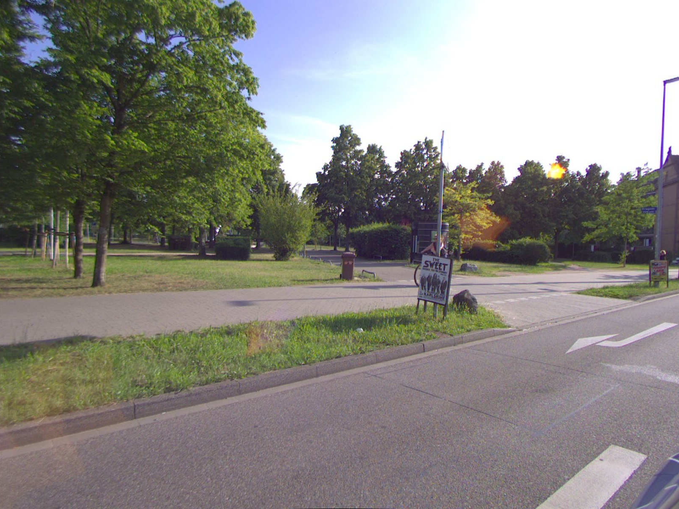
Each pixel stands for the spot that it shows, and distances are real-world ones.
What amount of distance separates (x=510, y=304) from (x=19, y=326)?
32.7 feet

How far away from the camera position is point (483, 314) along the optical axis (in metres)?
8.69

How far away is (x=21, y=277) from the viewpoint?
12.1 meters

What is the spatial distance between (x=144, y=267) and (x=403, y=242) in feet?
63.6

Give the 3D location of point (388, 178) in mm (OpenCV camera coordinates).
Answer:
(5534, -8316, 47702)

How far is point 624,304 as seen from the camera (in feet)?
40.0

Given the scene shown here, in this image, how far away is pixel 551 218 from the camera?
170 feet

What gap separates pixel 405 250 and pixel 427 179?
60.6 feet

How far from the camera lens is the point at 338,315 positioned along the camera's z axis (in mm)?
7535

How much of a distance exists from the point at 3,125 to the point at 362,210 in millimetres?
41189

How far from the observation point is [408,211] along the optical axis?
1851 inches

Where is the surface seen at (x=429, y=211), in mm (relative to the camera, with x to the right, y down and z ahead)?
(10568, -4825, 49334)

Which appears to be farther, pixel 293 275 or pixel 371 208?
pixel 371 208

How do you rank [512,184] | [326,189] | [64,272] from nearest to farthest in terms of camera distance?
1. [64,272]
2. [326,189]
3. [512,184]

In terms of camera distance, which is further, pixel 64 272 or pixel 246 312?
pixel 64 272

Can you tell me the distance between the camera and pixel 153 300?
8.33 m

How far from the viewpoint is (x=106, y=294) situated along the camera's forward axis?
350 inches

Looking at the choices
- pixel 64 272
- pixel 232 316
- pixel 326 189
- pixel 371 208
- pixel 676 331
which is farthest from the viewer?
pixel 371 208

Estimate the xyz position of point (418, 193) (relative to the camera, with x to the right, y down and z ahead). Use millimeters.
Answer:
(9706, -7243, 51503)

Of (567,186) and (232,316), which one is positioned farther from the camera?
(567,186)

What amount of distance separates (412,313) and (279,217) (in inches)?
768

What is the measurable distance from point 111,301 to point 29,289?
2.74m

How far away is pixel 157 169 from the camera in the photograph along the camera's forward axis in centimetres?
1118
